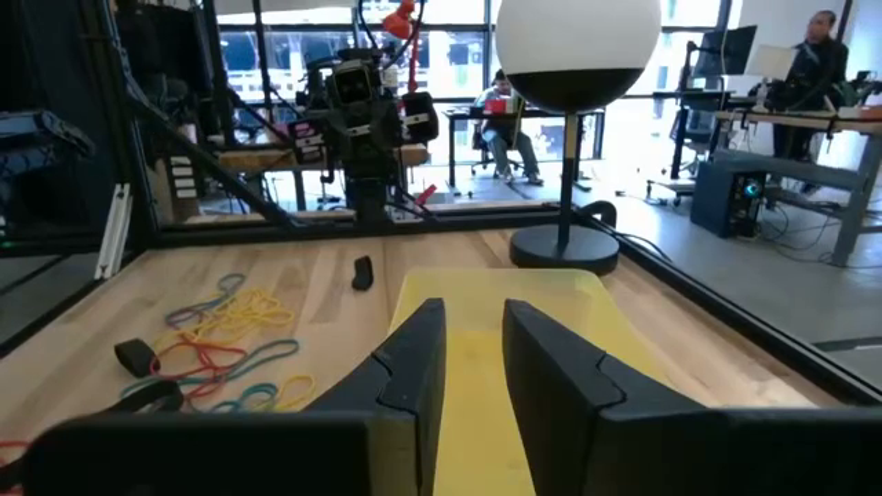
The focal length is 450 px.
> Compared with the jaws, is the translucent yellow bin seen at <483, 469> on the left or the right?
Right.
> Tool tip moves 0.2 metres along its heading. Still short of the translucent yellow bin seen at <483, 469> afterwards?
No.
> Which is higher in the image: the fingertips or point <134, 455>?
The fingertips.
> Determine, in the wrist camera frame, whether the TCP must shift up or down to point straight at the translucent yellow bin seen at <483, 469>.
Down.
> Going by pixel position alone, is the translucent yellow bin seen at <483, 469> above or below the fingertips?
Below.
